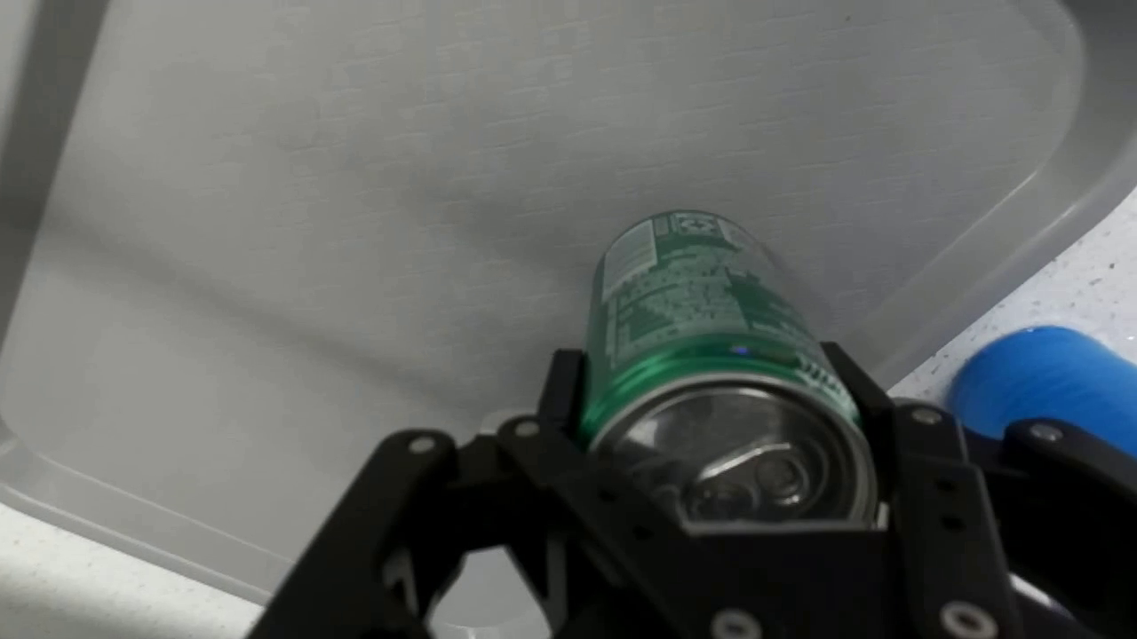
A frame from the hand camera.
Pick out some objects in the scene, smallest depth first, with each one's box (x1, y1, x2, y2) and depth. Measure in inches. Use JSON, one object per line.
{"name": "blue cylindrical object", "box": [948, 327, 1137, 456], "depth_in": 8.9}
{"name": "gray plastic tray", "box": [0, 0, 1137, 601], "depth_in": 9.2}

